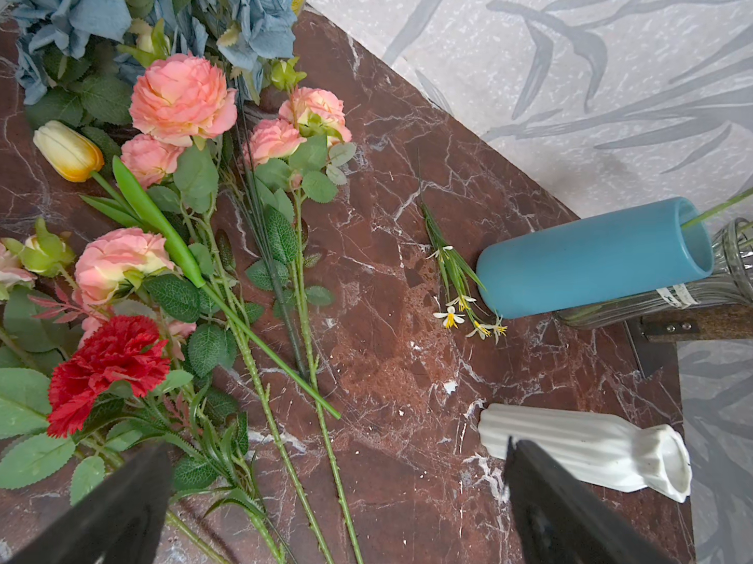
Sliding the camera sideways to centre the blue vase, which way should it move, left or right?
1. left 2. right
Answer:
2.
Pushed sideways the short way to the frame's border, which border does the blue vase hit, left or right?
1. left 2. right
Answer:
2.
